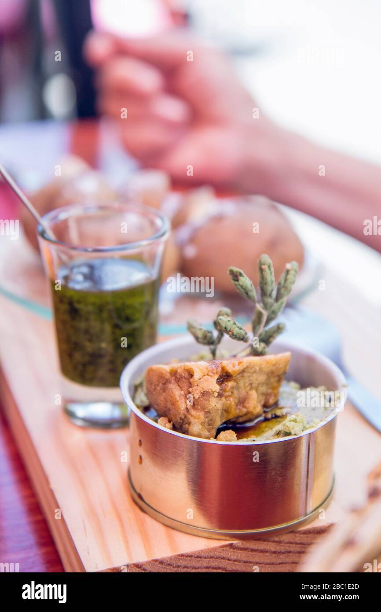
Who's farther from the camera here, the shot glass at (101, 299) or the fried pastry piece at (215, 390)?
The farther one is the shot glass.
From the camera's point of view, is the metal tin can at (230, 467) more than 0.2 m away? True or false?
true
